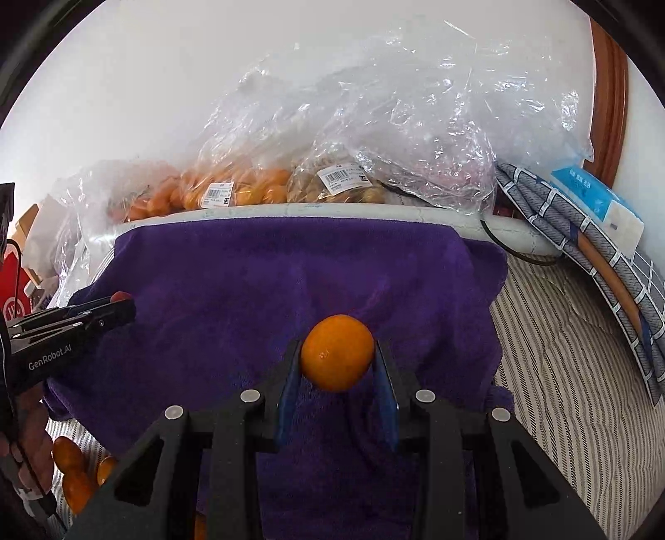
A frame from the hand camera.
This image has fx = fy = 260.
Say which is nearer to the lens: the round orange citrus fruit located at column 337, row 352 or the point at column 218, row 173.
Between the round orange citrus fruit located at column 337, row 352 and the point at column 218, row 173, the one closer to the camera is the round orange citrus fruit located at column 337, row 352.
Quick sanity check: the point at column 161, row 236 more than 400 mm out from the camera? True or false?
False
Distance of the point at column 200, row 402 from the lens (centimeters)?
Along the camera's viewing axis, the point at column 200, row 402 is 13.2 cm out.
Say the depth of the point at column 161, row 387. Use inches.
The z-distance from the camera to the point at column 161, row 387 is 5.4 in.
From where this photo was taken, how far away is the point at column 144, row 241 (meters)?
Looking through the camera, the point at column 144, row 241 is about 0.221 m away.
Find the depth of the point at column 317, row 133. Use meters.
The range from the camera to the point at column 317, row 133 is 0.276 m.
